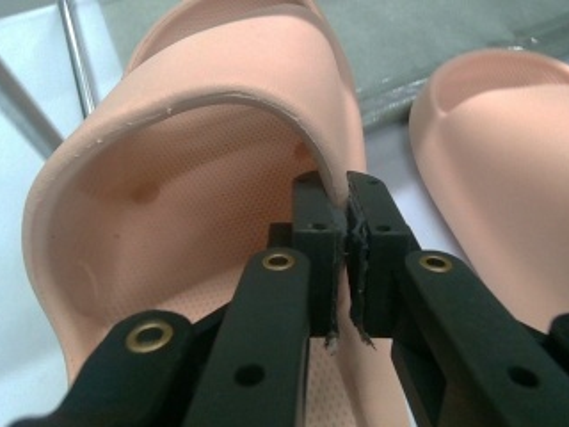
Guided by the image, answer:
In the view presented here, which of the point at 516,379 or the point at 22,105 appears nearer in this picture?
the point at 516,379

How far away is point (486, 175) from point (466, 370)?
120 millimetres

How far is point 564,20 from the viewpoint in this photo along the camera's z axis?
0.864 ft

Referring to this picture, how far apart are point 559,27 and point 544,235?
219 mm

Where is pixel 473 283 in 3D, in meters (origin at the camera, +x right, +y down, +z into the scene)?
(0.035, 0.013, 0.068)

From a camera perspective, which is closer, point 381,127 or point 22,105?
point 22,105

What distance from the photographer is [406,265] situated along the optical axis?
0.07 m

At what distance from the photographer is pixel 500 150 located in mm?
142

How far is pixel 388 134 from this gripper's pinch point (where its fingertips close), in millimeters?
133

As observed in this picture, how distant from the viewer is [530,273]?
13.7 cm

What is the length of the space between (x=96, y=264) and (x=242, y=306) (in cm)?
9.0

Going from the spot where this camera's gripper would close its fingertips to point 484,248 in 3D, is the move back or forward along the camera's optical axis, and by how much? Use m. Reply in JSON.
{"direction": "forward", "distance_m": 0.052}

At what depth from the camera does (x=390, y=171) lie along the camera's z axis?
0.21 metres

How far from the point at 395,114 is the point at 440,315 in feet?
0.61

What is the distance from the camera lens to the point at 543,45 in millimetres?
248

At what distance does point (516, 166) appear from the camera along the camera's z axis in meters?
0.14

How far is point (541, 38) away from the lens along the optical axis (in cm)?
25.3

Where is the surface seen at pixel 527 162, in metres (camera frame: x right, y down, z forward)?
(0.086, -0.018, 0.131)

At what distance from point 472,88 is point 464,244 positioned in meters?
0.08

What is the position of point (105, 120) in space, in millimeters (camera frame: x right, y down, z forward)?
(-42, -22, 93)

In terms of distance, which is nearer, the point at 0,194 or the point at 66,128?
the point at 0,194

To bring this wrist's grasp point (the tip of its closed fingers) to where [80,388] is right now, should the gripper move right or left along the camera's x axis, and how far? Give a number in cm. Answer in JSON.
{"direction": "left", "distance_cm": 3.9}

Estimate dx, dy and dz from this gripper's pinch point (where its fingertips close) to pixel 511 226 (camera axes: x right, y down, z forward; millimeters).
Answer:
(75, 10, 35)

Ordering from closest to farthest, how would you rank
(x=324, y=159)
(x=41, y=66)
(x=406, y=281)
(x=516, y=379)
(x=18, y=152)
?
(x=516, y=379)
(x=406, y=281)
(x=324, y=159)
(x=18, y=152)
(x=41, y=66)

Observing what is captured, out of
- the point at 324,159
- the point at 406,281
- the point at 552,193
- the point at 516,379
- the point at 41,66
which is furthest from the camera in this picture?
the point at 41,66

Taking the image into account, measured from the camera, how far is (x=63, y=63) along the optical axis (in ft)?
0.93

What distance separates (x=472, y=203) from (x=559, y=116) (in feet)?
0.15
